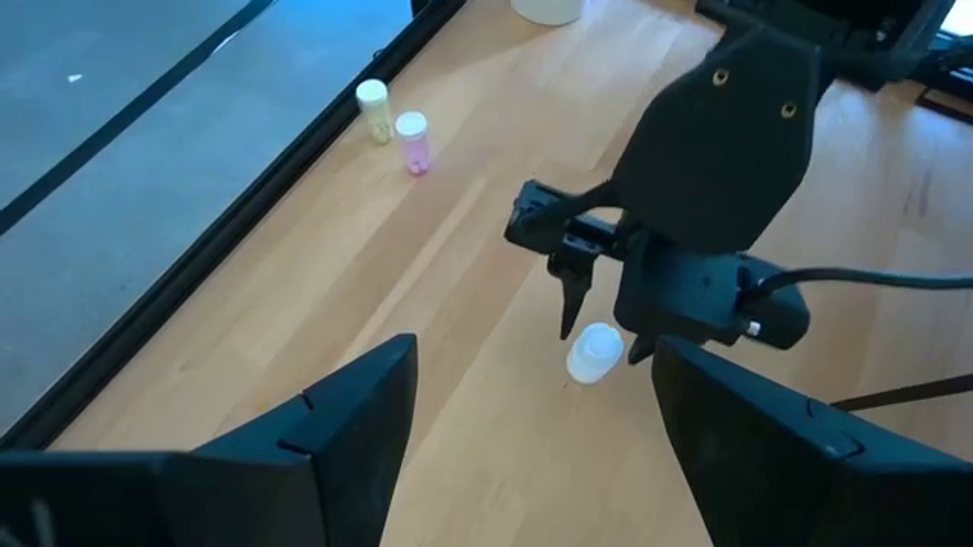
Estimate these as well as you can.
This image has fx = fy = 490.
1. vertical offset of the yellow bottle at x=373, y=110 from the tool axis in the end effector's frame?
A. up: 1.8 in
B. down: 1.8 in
A
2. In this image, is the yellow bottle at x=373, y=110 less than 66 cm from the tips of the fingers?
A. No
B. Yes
B
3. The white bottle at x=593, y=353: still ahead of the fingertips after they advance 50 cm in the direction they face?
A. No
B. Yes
A
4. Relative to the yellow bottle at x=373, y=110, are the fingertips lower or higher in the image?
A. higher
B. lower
B
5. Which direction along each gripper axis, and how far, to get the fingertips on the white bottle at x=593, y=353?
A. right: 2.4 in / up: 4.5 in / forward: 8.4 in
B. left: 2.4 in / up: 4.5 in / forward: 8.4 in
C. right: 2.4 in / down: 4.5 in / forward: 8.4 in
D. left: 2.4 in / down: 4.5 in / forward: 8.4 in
C
